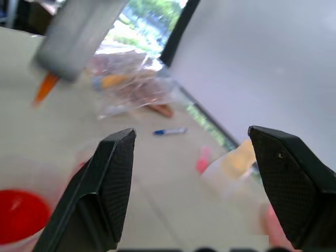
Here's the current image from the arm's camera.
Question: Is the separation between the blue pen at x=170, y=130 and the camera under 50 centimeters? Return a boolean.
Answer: false

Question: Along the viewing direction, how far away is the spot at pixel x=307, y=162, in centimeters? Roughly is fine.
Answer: It's about 6 centimeters away.

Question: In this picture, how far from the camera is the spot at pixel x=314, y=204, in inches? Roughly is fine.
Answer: Looks like 2 inches.

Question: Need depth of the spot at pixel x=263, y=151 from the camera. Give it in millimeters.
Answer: About 87 millimeters from the camera.

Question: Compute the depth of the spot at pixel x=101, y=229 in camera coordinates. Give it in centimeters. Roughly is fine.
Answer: 6 centimeters or so.

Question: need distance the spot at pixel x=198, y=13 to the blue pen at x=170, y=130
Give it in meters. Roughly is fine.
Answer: 0.52 meters

